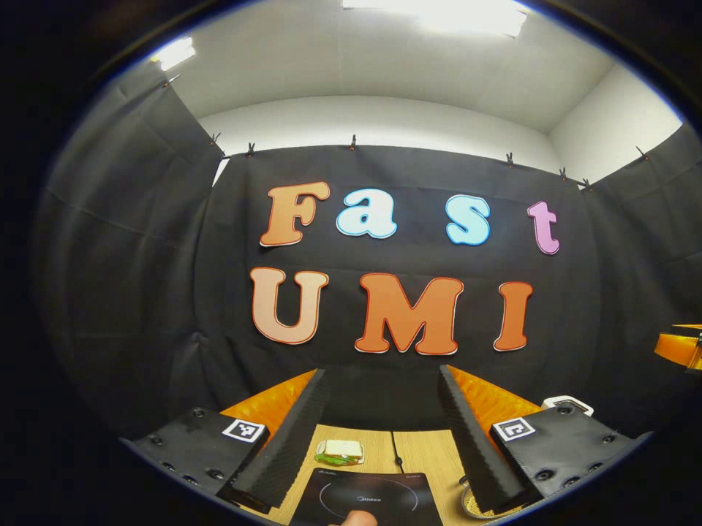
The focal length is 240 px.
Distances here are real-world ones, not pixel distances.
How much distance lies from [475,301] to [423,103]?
6.384 ft

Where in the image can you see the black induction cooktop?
[368,500]

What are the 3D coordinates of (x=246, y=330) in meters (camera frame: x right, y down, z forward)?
(-0.426, 0.301, 0.834)

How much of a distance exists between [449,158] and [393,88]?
1.410m

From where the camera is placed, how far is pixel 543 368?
0.584 metres

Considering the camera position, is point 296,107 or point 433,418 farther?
point 296,107

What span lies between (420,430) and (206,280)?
1126 mm

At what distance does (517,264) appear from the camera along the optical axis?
0.738m

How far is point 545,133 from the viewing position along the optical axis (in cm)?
139.9

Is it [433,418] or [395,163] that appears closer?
[433,418]

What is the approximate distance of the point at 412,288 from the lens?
0.780m

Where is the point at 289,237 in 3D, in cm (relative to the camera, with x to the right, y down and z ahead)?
(-24.3, -11.6, 90.0)

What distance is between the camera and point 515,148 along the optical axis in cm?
137.7

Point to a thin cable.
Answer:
[394, 454]

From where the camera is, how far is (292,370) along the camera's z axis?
0.781m

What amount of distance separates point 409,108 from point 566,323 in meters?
2.042

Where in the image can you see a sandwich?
(340, 451)

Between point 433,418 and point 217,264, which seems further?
point 217,264

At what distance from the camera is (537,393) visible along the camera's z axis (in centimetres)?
53.9

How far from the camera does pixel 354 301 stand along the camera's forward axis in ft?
2.625
